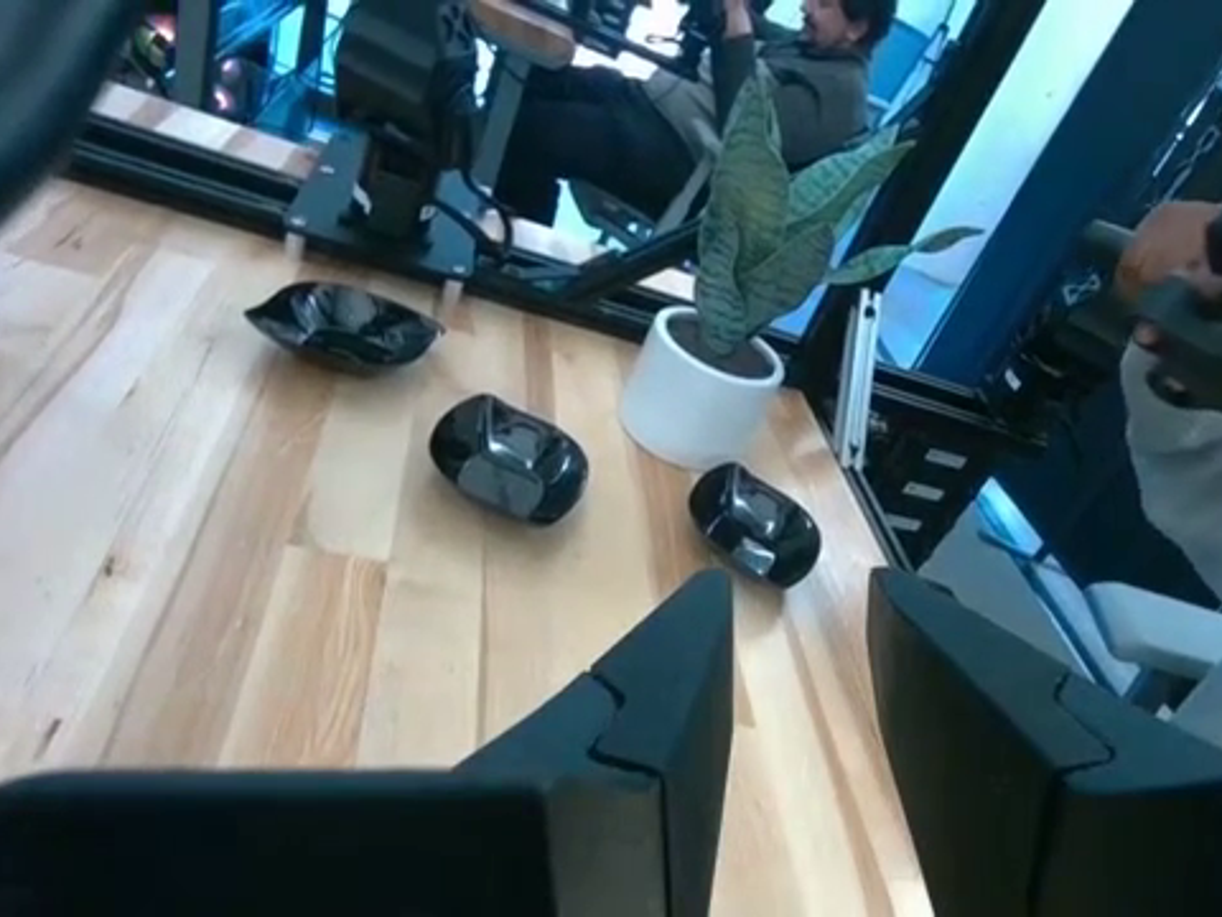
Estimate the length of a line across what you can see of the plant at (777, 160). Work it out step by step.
Physical size ≈ 12.6 cm
Endpoints: (741, 87), (837, 281)
Size in pixels = √((837 − 741)² + (281 − 87)²) = 216 px
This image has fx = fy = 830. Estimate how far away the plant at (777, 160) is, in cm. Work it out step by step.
Depth = focal length × physical size ÷ size in pixels = 830 × 12.6 ÷ 216 = 48.4 cm
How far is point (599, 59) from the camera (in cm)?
214.6
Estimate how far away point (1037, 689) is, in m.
0.071
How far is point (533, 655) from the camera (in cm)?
37.7
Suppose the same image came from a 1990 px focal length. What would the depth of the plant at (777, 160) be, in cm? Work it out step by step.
Depth = focal length × physical size ÷ size in pixels = 1990 × 12.6 ÷ 216 = 116.1 cm
